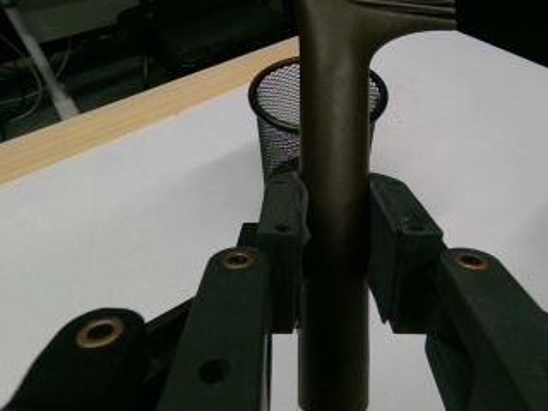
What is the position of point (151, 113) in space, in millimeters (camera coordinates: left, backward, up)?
(138, -437, 104)

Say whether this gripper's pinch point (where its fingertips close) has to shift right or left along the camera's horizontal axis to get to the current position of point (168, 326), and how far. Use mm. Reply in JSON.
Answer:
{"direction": "left", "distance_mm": 40}

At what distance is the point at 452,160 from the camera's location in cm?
32.9

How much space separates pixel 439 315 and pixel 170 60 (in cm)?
104.7

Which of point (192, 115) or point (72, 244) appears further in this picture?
point (192, 115)

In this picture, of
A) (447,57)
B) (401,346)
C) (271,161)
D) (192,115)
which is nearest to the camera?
(401,346)

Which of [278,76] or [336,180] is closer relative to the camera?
[336,180]

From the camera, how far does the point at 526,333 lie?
0.168ft

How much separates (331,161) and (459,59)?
0.461 meters

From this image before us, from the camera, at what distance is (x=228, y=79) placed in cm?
48.1

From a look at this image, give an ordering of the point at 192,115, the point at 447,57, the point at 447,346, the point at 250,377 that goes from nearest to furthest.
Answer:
the point at 250,377 < the point at 447,346 < the point at 192,115 < the point at 447,57

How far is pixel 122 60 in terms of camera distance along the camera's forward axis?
181.8cm

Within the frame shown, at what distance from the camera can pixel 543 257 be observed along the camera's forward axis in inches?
10.05

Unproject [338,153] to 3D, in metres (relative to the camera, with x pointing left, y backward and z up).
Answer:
(-0.015, -0.083, 0.012)

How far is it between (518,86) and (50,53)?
6.308 feet

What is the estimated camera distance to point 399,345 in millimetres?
224

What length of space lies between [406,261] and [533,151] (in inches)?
13.56

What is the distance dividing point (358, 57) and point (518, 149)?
0.328m

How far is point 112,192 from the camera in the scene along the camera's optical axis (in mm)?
329

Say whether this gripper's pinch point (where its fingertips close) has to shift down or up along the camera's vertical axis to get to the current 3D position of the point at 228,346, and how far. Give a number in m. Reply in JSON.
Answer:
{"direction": "down", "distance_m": 0.017}

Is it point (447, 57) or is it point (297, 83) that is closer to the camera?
point (297, 83)

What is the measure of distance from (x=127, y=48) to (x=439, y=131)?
1.901 m

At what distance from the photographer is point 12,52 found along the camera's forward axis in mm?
1622

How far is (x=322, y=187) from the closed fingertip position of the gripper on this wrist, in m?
0.028

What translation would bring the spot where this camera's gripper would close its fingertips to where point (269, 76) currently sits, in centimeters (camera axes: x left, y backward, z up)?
(2.3, -15.0, 9.2)

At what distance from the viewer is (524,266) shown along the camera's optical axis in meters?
0.252

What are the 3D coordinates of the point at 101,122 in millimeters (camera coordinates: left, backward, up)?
(190, -432, 93)
